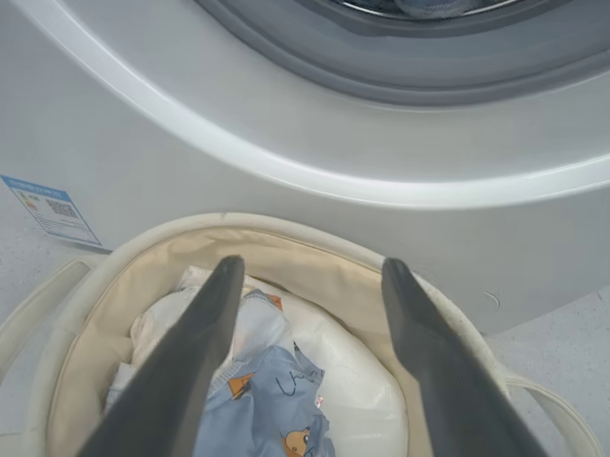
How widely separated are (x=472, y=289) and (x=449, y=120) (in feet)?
0.80

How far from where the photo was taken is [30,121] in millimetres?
294

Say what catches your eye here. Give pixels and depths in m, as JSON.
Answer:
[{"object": "clothes", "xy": [268, 421], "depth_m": 0.255}]

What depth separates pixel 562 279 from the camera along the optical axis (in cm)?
35.5

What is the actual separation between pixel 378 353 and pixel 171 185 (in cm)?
27.0

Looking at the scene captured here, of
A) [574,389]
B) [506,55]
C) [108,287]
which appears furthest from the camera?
[574,389]

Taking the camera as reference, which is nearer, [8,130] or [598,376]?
[8,130]

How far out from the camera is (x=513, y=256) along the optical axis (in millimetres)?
331

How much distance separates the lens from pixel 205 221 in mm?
314

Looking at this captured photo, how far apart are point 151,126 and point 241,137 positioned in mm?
66

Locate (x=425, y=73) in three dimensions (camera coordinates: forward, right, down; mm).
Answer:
(228, 79, -103)

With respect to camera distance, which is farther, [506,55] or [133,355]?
[133,355]

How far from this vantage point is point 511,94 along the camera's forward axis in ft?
0.70

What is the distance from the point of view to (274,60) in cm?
22.9

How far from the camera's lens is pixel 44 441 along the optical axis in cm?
20.8

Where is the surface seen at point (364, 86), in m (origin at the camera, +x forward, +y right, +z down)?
(0.236, 0.040, -0.096)

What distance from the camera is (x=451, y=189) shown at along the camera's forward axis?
283mm

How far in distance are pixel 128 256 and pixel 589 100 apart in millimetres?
348
